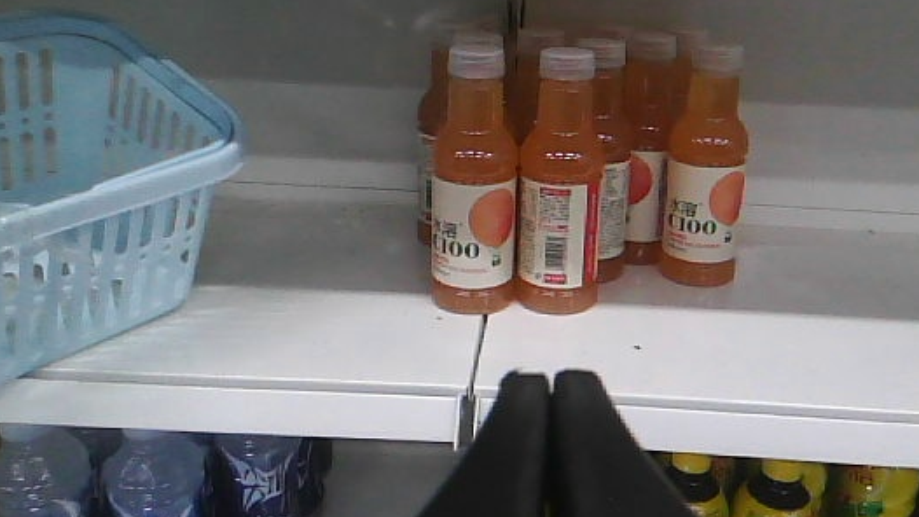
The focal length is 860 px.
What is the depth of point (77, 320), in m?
0.568
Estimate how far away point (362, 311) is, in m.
0.648
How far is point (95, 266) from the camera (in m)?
0.559
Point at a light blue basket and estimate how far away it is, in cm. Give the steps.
Location: (114, 149)
Endpoints: (117, 28), (117, 332)
Span in the image = 332 - 28 = 304 px
Physical span ≈ 22.6 cm
Depth = focal length · physical span / span in the image = 860 · 22.6 / 304 = 63.9 cm
